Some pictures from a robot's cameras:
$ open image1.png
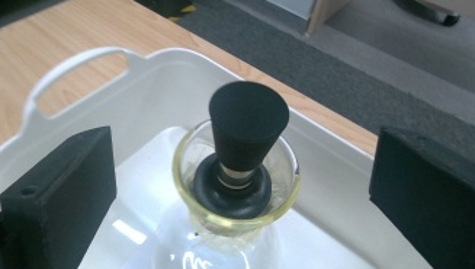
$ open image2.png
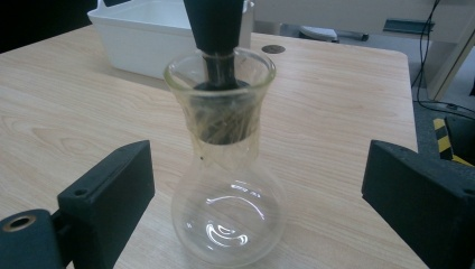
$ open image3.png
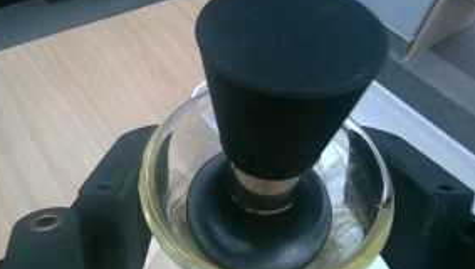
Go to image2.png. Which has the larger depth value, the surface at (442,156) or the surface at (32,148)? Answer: the surface at (442,156)
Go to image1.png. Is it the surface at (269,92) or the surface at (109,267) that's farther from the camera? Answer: the surface at (109,267)
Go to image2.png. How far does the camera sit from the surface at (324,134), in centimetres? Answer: ~29.4 centimetres
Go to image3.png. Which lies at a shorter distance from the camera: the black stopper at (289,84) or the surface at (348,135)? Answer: the black stopper at (289,84)
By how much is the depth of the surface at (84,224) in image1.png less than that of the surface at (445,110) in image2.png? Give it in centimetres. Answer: 121.6 centimetres
